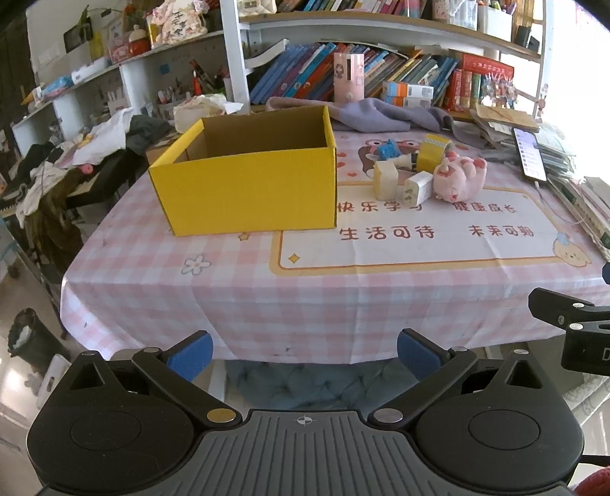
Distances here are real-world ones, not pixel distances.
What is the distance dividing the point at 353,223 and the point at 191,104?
18.80 inches

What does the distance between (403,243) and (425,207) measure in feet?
0.34

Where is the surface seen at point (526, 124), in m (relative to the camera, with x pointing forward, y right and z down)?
(0.501, 0.565, -0.356)

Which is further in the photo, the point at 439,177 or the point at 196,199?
the point at 439,177

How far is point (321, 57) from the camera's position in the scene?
65.8 centimetres

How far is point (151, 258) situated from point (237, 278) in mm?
146

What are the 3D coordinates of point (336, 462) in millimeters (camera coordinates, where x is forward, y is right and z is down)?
(46, 6, 39)

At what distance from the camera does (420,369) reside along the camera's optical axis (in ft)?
0.36

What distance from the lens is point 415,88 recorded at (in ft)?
2.15

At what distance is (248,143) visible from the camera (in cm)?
49.3

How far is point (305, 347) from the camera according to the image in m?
0.40

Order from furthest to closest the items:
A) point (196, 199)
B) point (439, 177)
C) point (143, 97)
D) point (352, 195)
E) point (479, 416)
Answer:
1. point (143, 97)
2. point (352, 195)
3. point (439, 177)
4. point (196, 199)
5. point (479, 416)

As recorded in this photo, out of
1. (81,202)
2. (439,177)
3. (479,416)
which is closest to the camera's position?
(479,416)

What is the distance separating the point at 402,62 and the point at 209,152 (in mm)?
623

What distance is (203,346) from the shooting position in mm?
126

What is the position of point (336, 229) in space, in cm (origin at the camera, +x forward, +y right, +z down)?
(38.2, 4.0, -4.6)

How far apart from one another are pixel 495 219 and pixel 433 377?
42.9cm

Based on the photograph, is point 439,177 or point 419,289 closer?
point 419,289

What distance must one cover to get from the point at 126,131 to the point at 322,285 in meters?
0.74

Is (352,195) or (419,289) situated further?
(352,195)

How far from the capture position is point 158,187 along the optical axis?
13.01 inches

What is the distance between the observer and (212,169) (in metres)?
0.32

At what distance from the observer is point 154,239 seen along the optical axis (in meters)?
0.39
